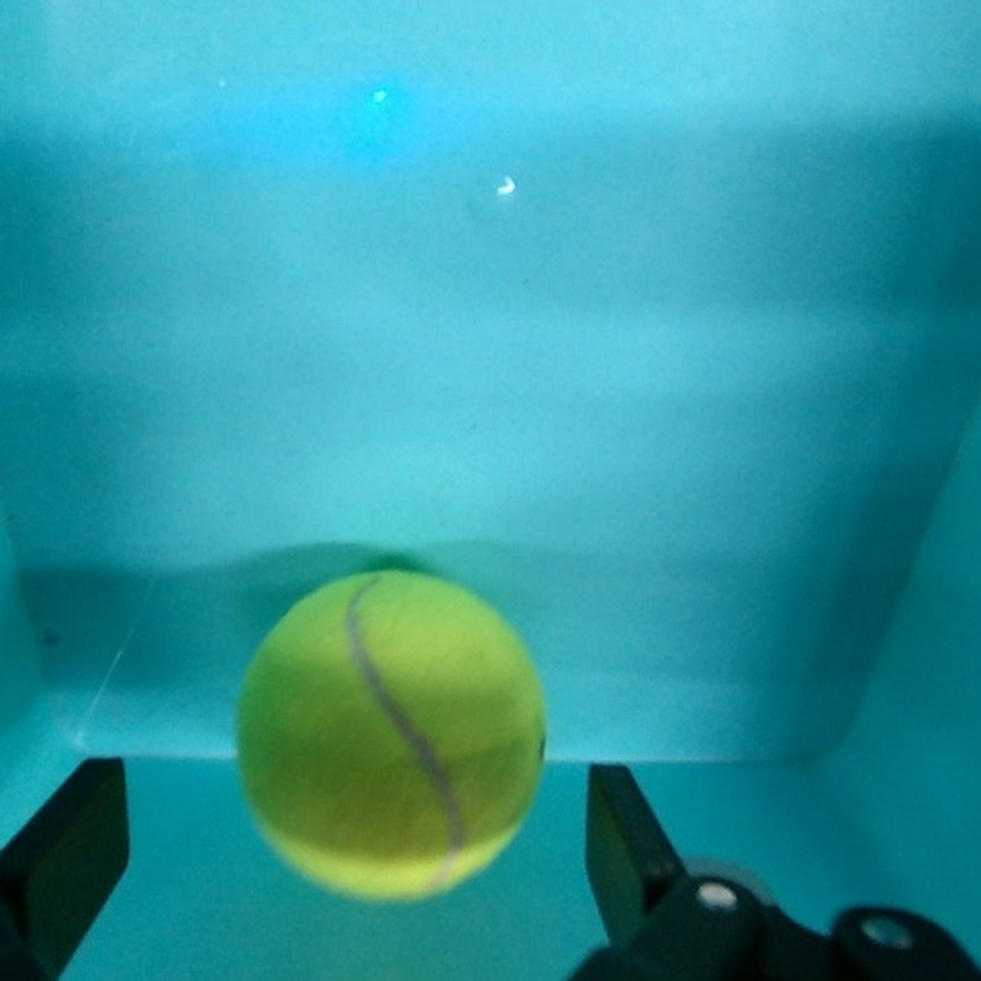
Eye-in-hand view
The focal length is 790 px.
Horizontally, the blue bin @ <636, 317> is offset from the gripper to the right.
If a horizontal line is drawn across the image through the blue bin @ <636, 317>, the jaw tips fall below it.
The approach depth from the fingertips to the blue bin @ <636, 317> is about 1.0 cm.
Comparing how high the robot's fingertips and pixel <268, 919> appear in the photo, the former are higher.
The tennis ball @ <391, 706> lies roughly 1.9 cm from the fingertips.
